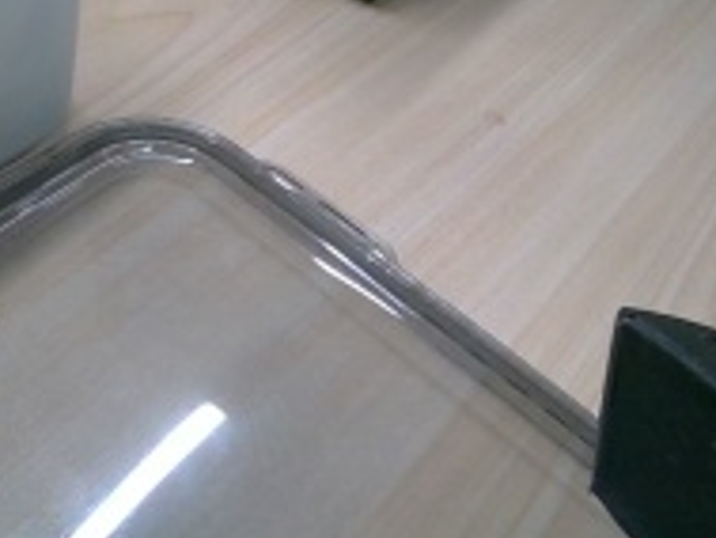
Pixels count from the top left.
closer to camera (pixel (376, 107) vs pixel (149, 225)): Pixel (149, 225).
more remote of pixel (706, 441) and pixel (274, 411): Pixel (274, 411).
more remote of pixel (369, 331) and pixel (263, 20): Pixel (263, 20).
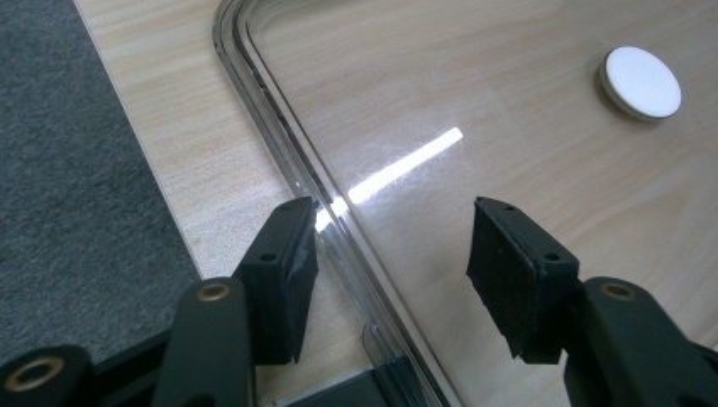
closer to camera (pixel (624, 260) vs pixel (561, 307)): Pixel (561, 307).
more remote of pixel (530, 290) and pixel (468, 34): Pixel (468, 34).
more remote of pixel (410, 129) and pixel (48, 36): Pixel (48, 36).
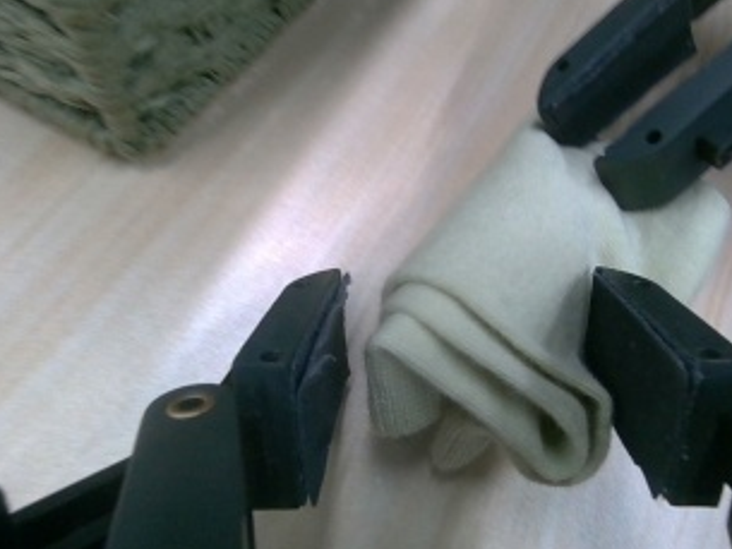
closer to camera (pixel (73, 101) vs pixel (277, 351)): Pixel (277, 351).
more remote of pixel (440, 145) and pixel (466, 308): Pixel (440, 145).
